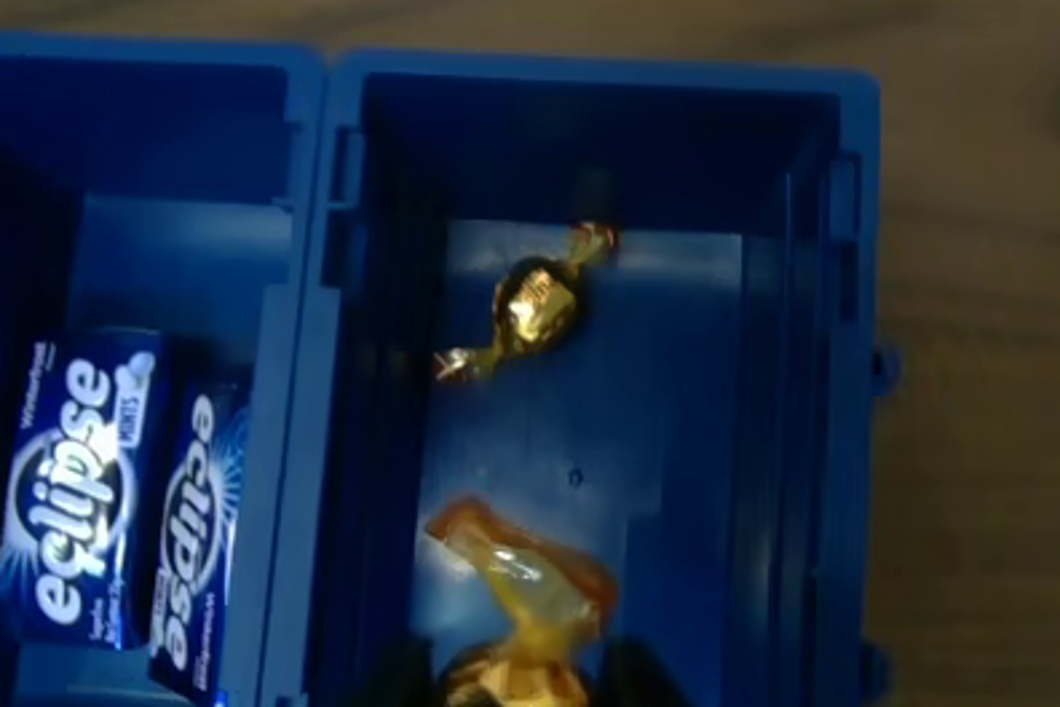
(1) Give the position of the blue mint pack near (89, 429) in the camera frame (x right, y down, z forward), in cm.
Solution: (-10.6, 1.5, 21.1)
(2) Using the camera axes x right, y down, z forward, what are the x, y, z coordinates of the gold-wrapped candy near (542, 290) in cm?
Solution: (0.4, -2.0, 22.5)
